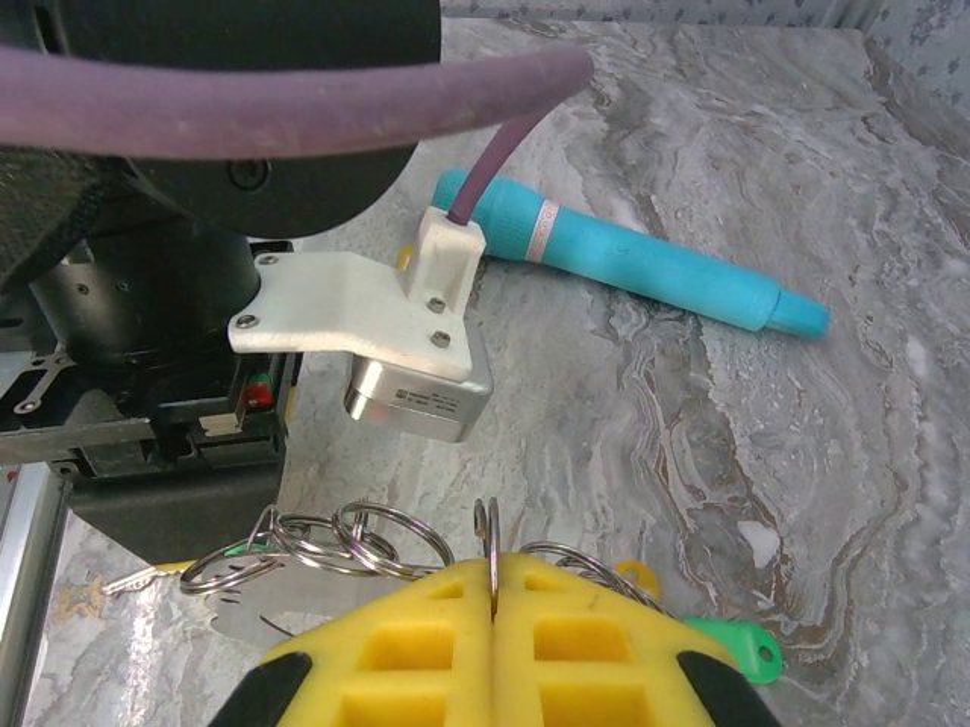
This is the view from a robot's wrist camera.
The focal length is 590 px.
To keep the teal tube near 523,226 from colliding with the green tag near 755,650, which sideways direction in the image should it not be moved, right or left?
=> right
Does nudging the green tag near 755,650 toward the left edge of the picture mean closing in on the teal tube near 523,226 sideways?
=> yes
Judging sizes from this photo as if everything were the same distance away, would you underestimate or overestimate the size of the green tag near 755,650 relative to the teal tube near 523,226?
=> overestimate
